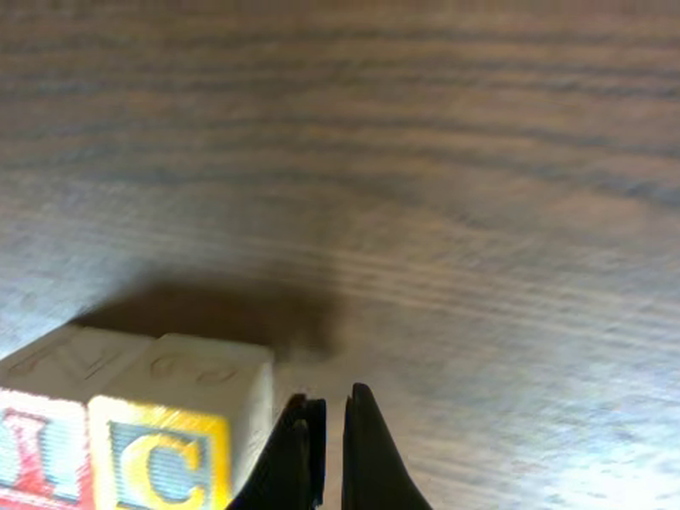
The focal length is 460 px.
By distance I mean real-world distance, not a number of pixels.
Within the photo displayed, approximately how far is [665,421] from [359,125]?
3.61 inches

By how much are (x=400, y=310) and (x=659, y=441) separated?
6.3 centimetres

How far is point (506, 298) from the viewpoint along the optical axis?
10.0 cm

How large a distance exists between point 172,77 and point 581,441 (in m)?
0.12

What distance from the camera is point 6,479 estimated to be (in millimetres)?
96

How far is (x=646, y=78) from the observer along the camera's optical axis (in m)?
0.09

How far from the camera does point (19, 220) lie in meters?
0.11

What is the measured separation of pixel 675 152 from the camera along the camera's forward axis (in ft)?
0.29

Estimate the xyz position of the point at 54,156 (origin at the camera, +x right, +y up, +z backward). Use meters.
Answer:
(-0.069, 0.024, -0.107)

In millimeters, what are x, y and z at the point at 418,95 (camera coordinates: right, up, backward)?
(16, 32, -92)

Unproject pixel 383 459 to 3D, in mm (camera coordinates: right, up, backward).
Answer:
(6, -30, -67)

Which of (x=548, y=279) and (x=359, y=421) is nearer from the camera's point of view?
(x=359, y=421)

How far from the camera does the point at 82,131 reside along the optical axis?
0.10 m

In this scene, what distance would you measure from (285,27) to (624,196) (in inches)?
2.95

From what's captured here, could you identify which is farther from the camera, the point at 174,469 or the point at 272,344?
the point at 272,344

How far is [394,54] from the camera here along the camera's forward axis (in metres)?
0.09

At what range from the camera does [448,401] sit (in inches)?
4.26

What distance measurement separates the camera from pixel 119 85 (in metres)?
0.10

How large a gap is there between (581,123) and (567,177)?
0.41 inches

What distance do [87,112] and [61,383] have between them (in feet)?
0.20
